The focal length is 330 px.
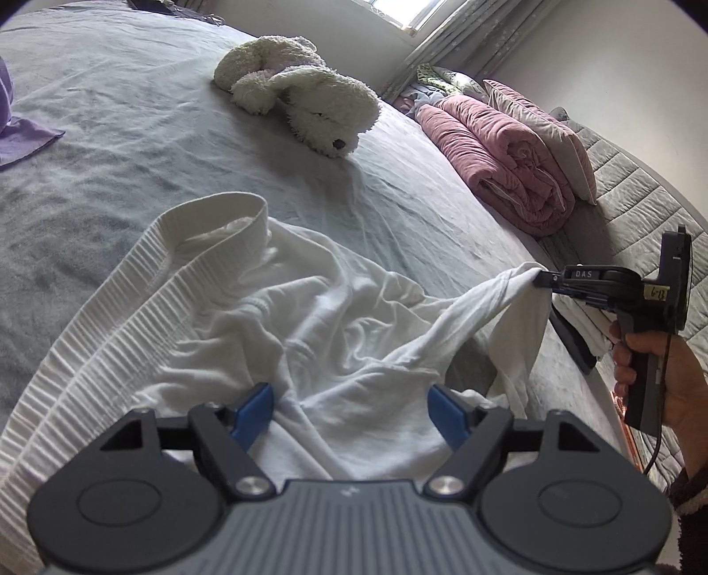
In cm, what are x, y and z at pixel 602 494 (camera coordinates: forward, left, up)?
(4.5, -5.2, -3.8)

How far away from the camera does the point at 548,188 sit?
0.987 m

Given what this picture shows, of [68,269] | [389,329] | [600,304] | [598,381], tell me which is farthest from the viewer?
[598,381]

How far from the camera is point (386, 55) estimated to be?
73.70 inches

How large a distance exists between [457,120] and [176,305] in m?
1.352

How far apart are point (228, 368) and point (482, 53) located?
2.813 metres

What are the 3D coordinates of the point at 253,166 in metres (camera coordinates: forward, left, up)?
(0.289, 0.092, 0.140)

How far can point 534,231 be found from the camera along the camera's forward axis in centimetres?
111.8

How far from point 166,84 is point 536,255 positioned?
3.517 feet

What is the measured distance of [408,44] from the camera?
5.949 feet

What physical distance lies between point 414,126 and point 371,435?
4.541ft

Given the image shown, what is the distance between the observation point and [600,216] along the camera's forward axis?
100.0cm

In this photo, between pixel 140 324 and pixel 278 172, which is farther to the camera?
pixel 278 172

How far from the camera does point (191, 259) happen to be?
0.169 metres

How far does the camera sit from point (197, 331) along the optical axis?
0.152 meters

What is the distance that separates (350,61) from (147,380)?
8.347ft

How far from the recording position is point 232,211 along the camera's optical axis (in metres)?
0.185

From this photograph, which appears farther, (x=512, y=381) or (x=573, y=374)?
(x=573, y=374)

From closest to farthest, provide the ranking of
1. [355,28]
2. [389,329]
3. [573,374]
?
1. [389,329]
2. [573,374]
3. [355,28]

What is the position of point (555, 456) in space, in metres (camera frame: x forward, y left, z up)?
(0.061, -0.048, -0.034)

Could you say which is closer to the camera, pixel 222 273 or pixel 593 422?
pixel 222 273

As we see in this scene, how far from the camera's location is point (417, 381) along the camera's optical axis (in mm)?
216

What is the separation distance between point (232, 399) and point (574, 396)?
0.515 m
